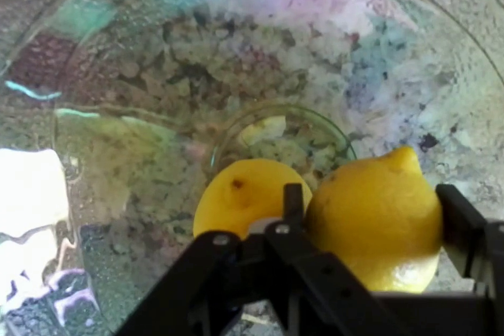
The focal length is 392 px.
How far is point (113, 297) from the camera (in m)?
0.263
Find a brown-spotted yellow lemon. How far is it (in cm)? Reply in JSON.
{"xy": [241, 197], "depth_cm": 17.3}
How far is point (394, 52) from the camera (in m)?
0.212
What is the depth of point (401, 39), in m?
0.209
